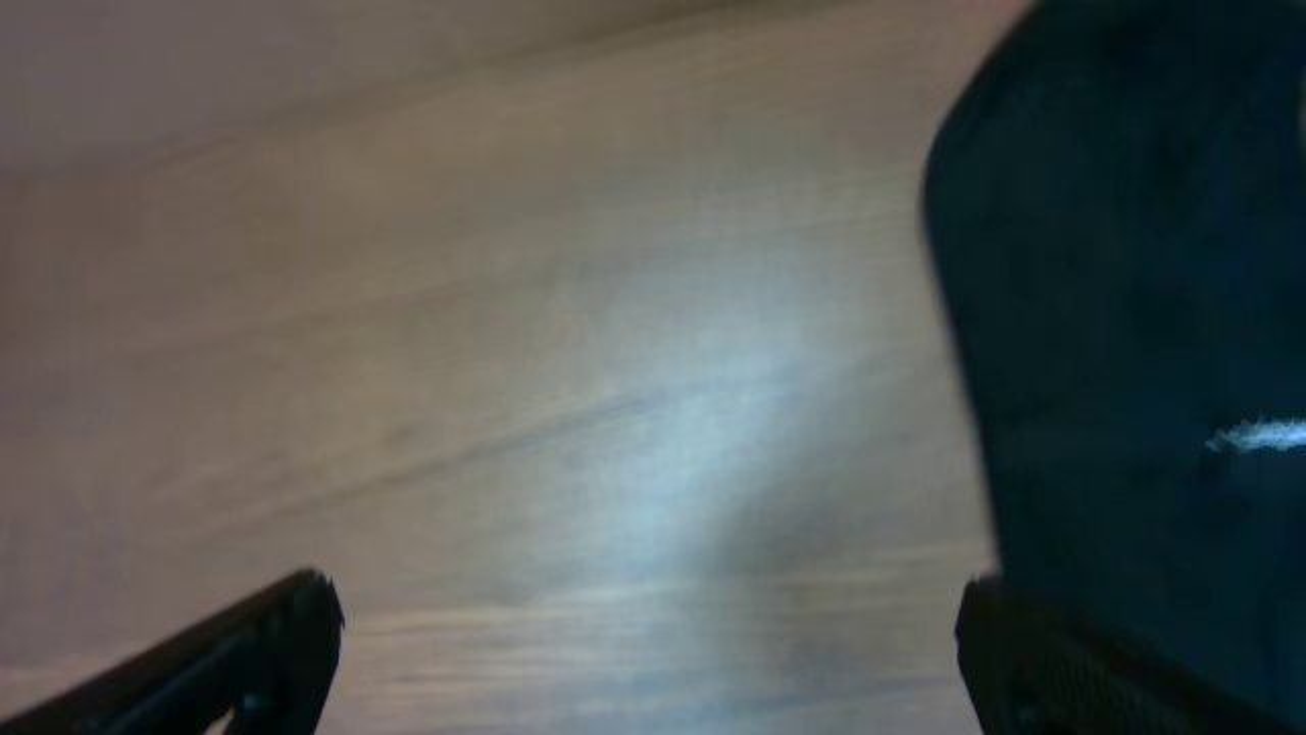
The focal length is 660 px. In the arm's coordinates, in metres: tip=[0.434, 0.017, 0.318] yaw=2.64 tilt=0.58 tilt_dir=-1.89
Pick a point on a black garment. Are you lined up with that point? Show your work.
Black garment: at (1117, 172)
Where the gripper would land: (713, 493)
Offset right in the image ≈ 0.243 m
Offset up in the image ≈ 0.190 m
Image right, in the arm's axes = (cos(yaw), sin(yaw)) = (cos(2.64), sin(2.64)) = (-0.877, 0.481)
Image up, in the arm's axes = (-sin(yaw), cos(yaw)) = (-0.481, -0.877)
Move = offset right × image right + offset up × image up = 0.243 × (-0.877, 0.481) + 0.190 × (-0.481, -0.877) = (-0.305, -0.050) m
New position = tip + move = (0.434, 0.017) + (-0.305, -0.050) = (0.129, -0.033) m
Distance to move = √((-0.305)² + (-0.050)²) = 0.309 m
Lined up (within 0.02 m)? 0.309 ≥ 0.02, so no
